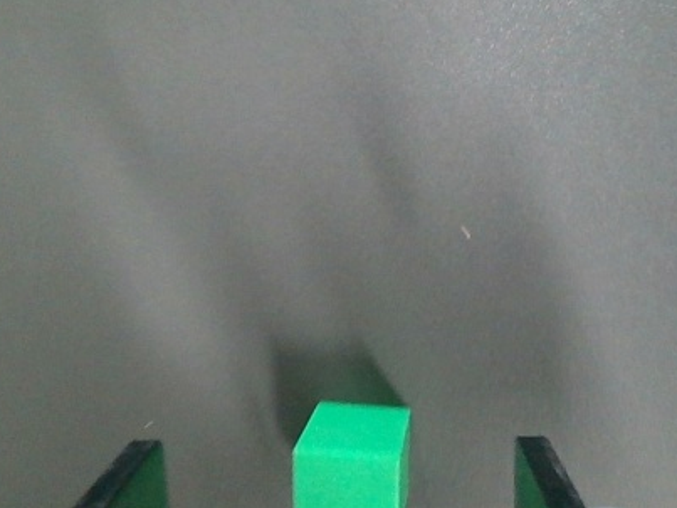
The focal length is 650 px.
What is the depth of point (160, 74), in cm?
22.7
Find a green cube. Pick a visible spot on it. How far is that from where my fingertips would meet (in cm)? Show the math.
Where the fingertips would meet: pixel (342, 485), depth ≈ 16.4 cm
Green cube: pixel (350, 458), depth ≈ 21.0 cm
Forward = object depth − fingertip depth = 21.0 − 16.4 = 4.6 cm
Right of the fingertips ≈ 0.0 cm
Down from the fingertips ≈ 0.8 cm
Total distance = √(forward² + right² + down²) = √(4.6² + 0.0² + 0.8²) = 4.7 cm
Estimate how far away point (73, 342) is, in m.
0.251
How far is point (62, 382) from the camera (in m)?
0.255
